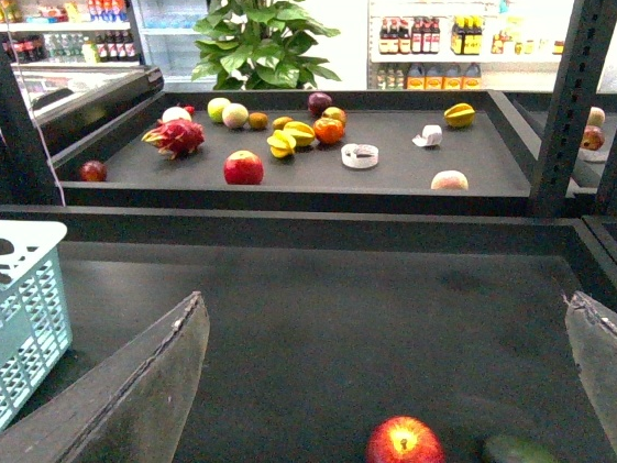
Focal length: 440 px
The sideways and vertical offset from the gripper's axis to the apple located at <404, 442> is 5.5 cm to the right and 36.0 cm down.
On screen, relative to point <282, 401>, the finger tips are higher.
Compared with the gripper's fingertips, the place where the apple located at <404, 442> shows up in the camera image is lower.
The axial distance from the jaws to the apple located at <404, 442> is 18.5 cm.
